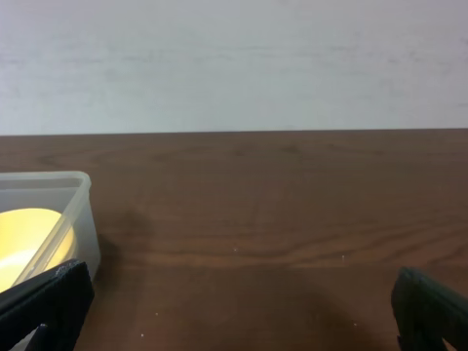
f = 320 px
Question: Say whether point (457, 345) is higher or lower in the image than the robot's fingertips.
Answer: Lower.

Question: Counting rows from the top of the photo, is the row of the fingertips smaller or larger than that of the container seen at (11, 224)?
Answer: Larger.

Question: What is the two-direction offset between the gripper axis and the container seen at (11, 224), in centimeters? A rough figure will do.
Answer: Left: 21 centimeters and down: 9 centimeters.

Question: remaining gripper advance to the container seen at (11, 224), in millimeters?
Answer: Approximately 174 millimeters.

